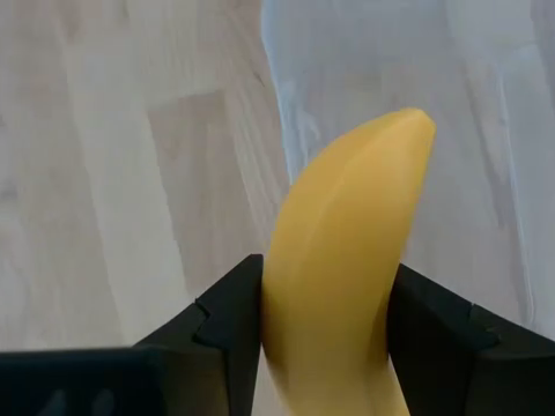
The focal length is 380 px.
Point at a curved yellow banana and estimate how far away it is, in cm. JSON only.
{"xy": [343, 221], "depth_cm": 6.9}
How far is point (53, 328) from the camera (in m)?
0.223
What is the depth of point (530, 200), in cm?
20.7
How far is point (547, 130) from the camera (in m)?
0.207
